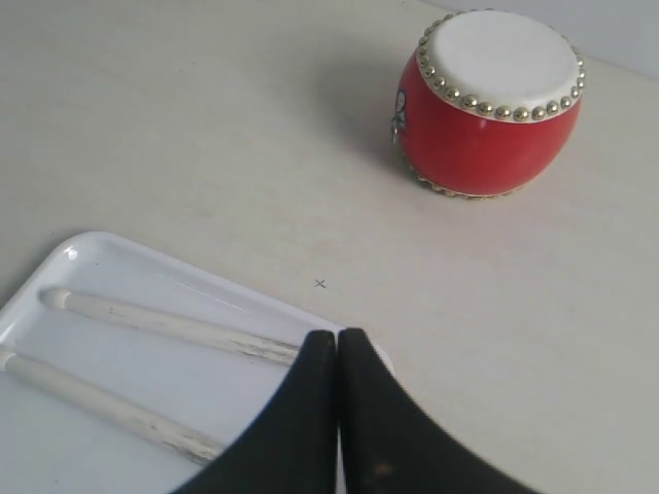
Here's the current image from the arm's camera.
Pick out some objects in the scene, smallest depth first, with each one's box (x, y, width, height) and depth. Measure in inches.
1. white tray: [0, 233, 341, 261]; 12.1 in
2. white drumstick: [0, 346, 222, 120]; 12.4 in
3. red drum: [391, 10, 194, 188]; 13.6 in
4. white drumstick: [42, 288, 257, 77]; 14.0 in

